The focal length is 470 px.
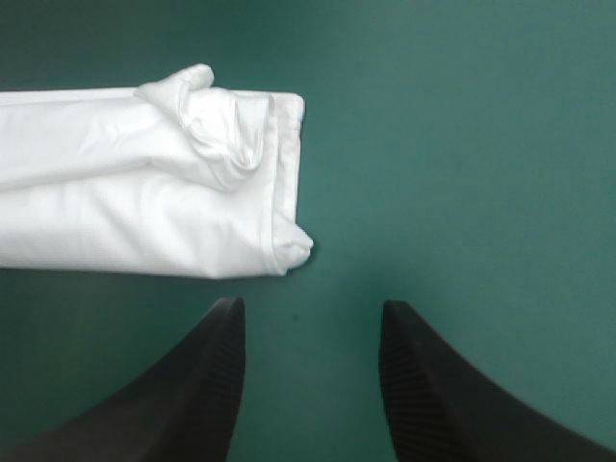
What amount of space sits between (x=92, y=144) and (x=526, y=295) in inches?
11.52

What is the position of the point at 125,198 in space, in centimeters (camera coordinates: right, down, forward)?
(-11.9, -0.6, 31.3)

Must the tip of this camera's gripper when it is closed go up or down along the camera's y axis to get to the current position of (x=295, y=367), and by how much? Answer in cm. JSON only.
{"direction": "down", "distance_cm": 7.1}

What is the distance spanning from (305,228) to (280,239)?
31mm

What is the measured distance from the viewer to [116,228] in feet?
1.033

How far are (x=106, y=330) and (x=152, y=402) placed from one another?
11.39 inches

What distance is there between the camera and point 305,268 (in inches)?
12.49

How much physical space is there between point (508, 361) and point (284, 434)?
14.6 centimetres

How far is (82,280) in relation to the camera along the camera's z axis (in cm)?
34.1

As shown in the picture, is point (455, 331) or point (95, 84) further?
point (95, 84)

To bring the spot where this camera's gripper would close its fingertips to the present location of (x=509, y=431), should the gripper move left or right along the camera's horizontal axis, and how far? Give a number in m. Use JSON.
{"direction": "right", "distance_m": 0.027}

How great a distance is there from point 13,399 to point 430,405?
356 millimetres

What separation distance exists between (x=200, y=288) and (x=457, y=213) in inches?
7.02

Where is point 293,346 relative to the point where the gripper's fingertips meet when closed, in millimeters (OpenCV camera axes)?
(-10, 58, 189)

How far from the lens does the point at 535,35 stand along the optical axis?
30.8cm

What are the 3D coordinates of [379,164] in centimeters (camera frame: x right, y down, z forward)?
(4.9, -3.0, 31.8)

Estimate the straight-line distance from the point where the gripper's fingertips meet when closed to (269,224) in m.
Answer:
0.177

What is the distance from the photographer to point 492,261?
29.7cm

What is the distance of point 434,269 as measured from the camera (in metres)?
0.303

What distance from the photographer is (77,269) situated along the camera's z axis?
0.330m

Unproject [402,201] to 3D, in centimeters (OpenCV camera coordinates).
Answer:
(6.3, -0.5, 31.2)

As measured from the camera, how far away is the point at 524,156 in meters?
0.301

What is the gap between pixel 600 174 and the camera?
291 mm
